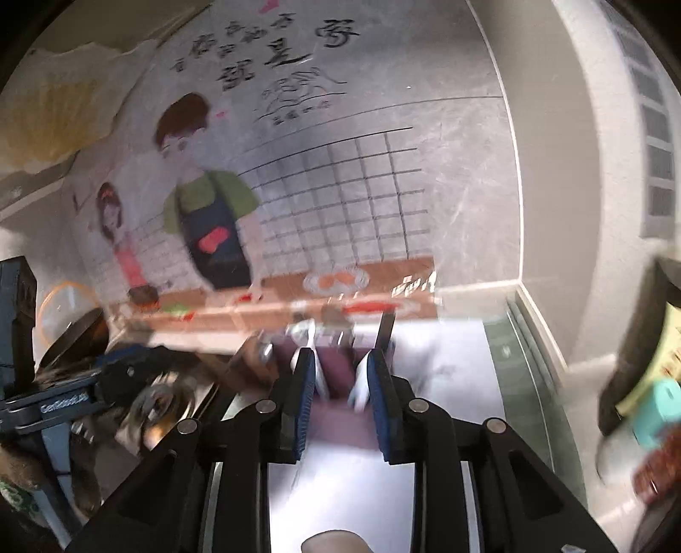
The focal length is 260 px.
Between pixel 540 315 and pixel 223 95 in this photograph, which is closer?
pixel 540 315

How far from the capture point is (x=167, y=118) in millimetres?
348

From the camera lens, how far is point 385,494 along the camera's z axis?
0.669 ft

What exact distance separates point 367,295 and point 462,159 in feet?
0.880

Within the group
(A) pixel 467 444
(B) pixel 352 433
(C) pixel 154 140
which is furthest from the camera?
(C) pixel 154 140

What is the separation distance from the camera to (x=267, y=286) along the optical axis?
1.610ft

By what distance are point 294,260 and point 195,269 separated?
0.840ft

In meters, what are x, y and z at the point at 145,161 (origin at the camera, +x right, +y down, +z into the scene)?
(-0.424, -0.282, 0.406)

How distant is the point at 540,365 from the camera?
241 millimetres

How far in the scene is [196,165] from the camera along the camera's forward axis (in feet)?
1.284

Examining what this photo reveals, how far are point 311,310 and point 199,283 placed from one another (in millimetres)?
278

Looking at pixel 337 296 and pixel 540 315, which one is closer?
pixel 540 315

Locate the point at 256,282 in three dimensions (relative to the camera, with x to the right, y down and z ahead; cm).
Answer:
(-16.0, -1.3, 49.3)

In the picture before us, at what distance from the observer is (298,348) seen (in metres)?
0.297

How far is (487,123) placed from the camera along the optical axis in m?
0.261

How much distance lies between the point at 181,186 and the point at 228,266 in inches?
7.69

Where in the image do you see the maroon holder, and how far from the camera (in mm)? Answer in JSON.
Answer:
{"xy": [336, 374], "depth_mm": 291}

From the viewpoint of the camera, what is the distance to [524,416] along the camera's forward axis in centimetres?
22.1
